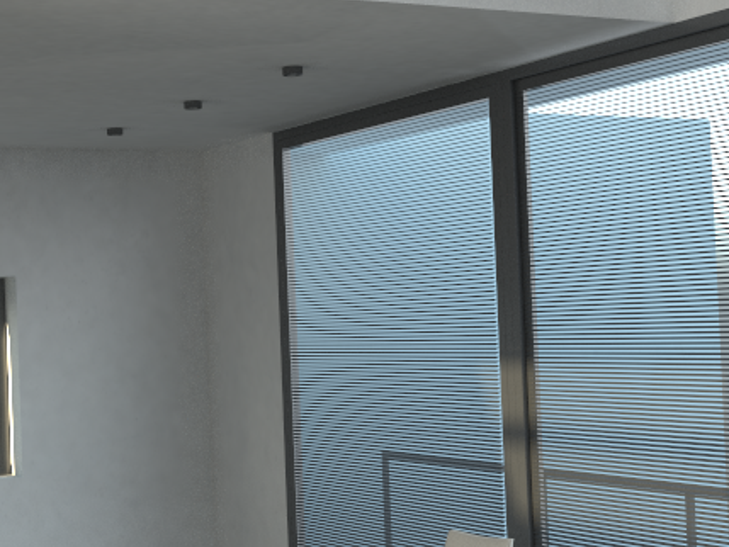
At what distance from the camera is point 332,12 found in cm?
492

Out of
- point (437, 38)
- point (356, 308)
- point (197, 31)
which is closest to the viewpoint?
point (197, 31)

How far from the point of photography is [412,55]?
5809 mm

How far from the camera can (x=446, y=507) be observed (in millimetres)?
6689

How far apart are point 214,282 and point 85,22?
151 inches

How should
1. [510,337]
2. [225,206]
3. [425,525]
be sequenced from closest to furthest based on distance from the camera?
[510,337]
[425,525]
[225,206]

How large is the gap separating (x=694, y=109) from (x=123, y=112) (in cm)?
279

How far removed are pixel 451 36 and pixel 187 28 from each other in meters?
0.99

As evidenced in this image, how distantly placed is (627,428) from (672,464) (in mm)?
227

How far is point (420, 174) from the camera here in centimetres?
682

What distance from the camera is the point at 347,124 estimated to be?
7327mm

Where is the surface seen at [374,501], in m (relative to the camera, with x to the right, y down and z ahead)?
(0.05, 1.09, 7.21)

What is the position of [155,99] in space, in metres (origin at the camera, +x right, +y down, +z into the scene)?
(-0.92, -0.77, 6.60)

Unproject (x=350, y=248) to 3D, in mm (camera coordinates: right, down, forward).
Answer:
(-70, -120, 7351)

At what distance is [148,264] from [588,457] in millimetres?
3455

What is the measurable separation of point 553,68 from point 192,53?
145 centimetres

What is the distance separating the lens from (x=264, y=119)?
746cm

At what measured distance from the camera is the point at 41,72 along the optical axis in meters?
5.75

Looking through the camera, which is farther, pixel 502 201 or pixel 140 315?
pixel 140 315

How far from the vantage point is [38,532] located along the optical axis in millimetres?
8124

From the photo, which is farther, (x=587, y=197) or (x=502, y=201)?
(x=502, y=201)

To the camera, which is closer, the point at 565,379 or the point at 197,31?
the point at 197,31

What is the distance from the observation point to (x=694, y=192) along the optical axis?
5.40 metres
